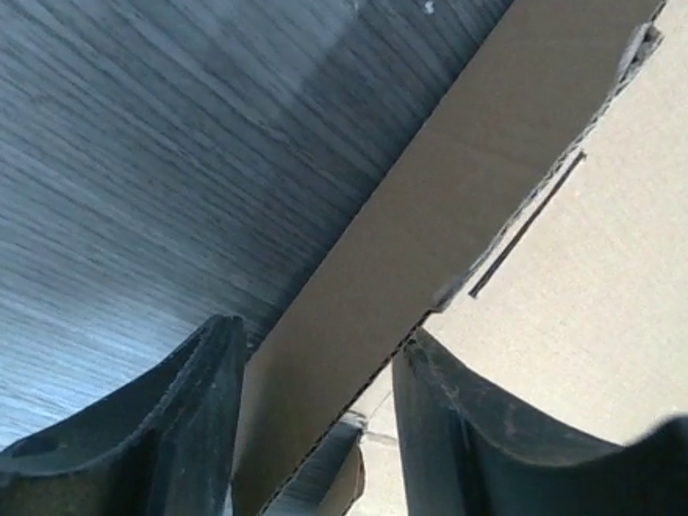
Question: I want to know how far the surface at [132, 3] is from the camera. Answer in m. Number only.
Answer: 0.116

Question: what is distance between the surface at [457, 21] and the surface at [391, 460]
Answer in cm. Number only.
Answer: 15.8

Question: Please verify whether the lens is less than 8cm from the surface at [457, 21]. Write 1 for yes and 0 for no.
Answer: 0

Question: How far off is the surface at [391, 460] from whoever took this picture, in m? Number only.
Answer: 0.233

